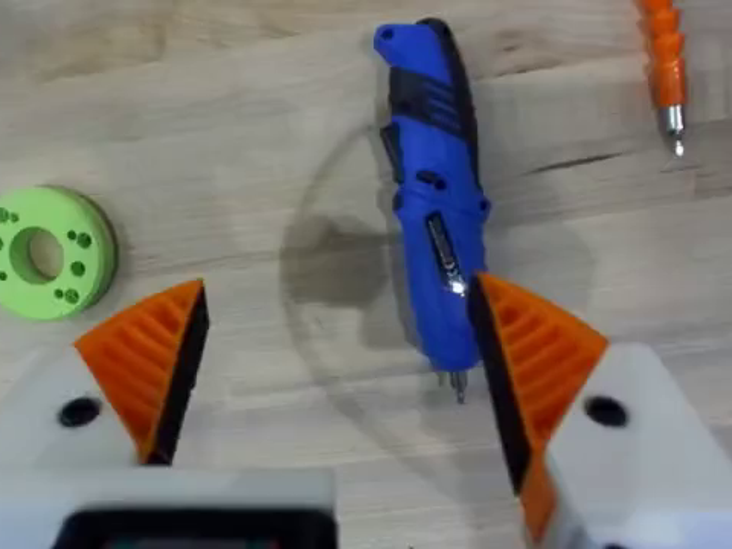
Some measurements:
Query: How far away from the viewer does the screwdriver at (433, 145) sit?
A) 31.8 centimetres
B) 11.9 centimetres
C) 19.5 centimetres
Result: A
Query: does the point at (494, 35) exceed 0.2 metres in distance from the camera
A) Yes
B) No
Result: A
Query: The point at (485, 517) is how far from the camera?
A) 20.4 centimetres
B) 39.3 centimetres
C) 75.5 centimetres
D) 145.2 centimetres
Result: B
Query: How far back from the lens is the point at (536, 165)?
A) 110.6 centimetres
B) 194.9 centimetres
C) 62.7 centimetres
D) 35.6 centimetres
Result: D
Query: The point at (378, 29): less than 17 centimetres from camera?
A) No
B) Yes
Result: A
